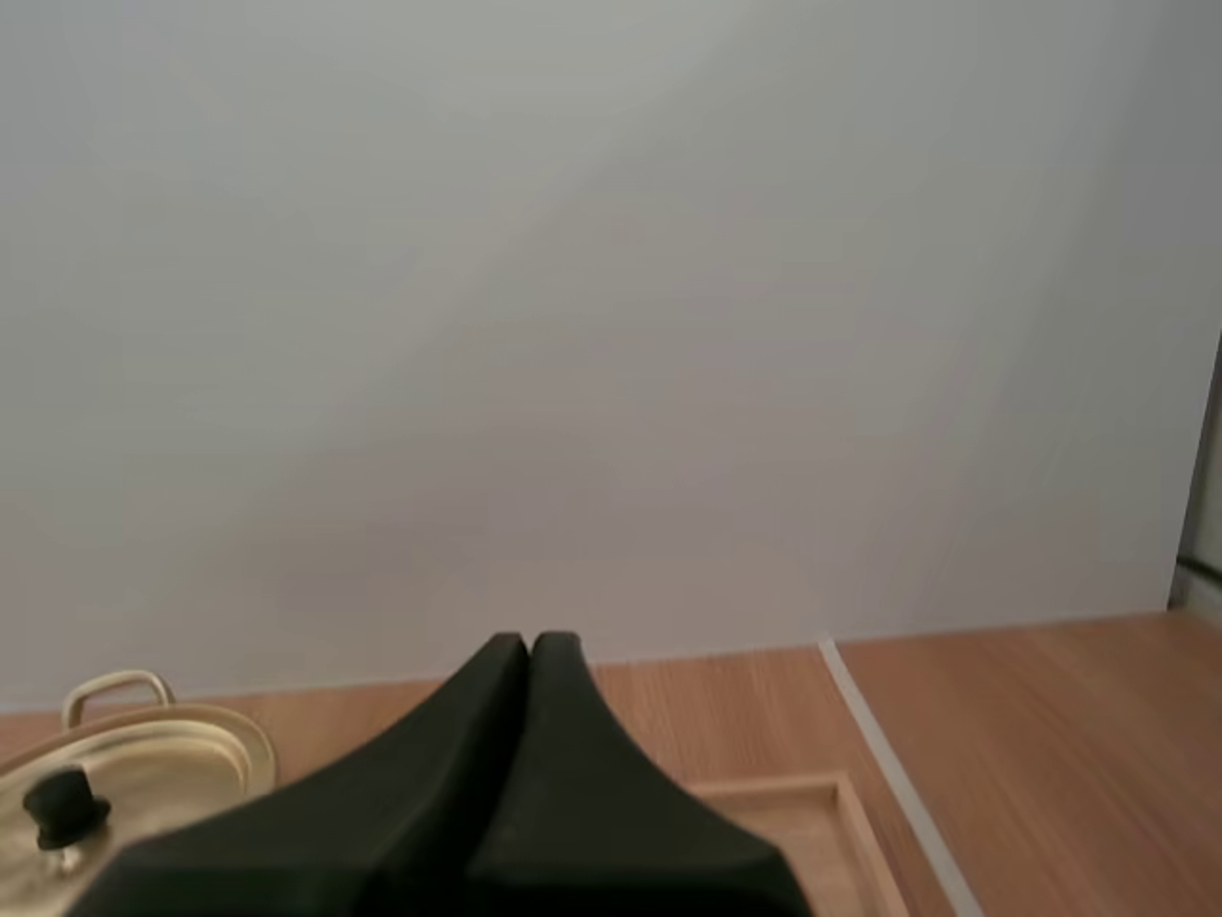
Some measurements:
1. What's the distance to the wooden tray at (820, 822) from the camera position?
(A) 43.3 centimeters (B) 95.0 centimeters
(A)
